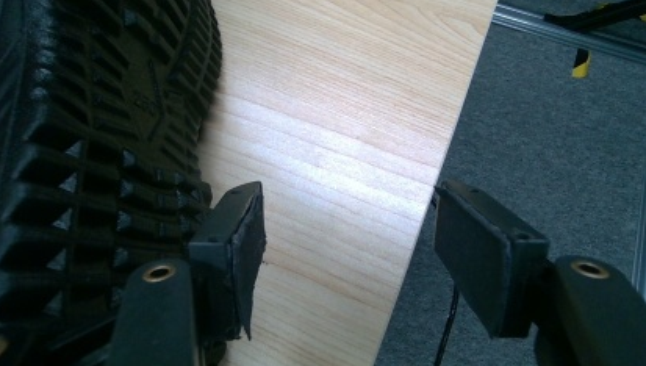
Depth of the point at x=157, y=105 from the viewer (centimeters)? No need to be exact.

13

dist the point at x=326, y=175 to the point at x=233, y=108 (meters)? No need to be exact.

0.06

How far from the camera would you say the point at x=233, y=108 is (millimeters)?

182

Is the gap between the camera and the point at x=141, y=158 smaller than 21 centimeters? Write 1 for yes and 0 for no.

1

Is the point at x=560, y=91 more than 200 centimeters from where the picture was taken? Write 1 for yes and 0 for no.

0

